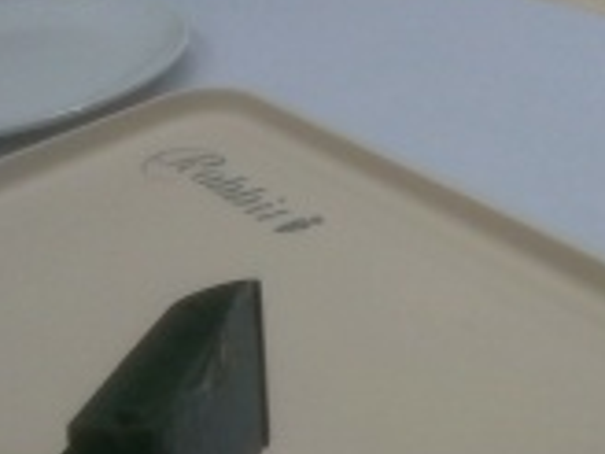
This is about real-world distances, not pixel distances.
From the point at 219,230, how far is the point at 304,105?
0.112 m

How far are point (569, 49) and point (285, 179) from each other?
194 millimetres

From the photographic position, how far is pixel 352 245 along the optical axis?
314 mm

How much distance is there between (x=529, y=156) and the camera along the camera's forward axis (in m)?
0.355

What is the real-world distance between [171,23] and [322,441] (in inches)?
13.16

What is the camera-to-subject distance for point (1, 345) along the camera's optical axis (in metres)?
0.292

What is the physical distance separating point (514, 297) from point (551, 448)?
6.7cm

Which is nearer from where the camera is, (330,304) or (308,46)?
(330,304)

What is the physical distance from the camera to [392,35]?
1.576 ft

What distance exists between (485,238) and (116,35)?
304 mm

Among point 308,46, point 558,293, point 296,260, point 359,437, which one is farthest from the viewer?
point 308,46

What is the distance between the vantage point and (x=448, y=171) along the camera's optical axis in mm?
352

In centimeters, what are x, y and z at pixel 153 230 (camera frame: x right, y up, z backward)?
(-5.9, -0.2, -33.7)

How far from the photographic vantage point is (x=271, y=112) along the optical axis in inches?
15.68

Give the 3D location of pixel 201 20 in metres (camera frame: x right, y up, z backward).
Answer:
(-0.060, 0.128, -0.524)

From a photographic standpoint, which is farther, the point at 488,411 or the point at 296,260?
the point at 296,260

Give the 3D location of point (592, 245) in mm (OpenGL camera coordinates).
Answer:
(113, -7, -300)

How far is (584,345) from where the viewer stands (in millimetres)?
255

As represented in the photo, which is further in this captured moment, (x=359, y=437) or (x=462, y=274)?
(x=462, y=274)

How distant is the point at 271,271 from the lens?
306mm

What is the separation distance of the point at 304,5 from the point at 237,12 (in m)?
0.042

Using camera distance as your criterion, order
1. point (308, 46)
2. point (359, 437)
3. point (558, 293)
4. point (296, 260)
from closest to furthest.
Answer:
point (359, 437)
point (558, 293)
point (296, 260)
point (308, 46)

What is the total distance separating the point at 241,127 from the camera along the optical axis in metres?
0.400
